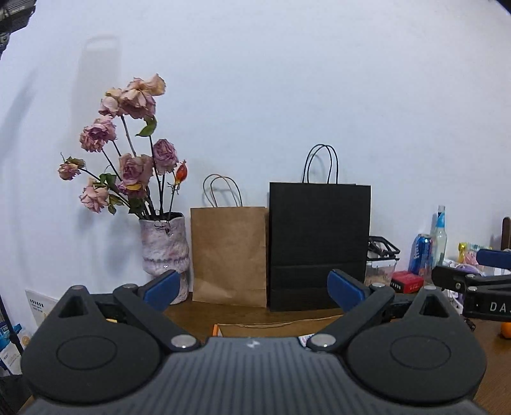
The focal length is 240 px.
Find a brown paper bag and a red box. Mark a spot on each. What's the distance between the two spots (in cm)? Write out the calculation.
Brown paper bag: at (227, 237), depth ≈ 61.3 cm
Red box: at (405, 282), depth ≈ 59.0 cm
Difference across the image ≈ 54.3 cm
Depth difference = 61.3 - 59.0 = 2.3 cm
Total distance = √(difference across the image² + depth difference²) = √(54.3² + 2.3²) = 54.3 cm
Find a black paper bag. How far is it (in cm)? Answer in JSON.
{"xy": [318, 222], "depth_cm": 55.6}
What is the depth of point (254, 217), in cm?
60.5
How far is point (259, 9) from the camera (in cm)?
56.7
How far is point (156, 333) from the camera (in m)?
0.062
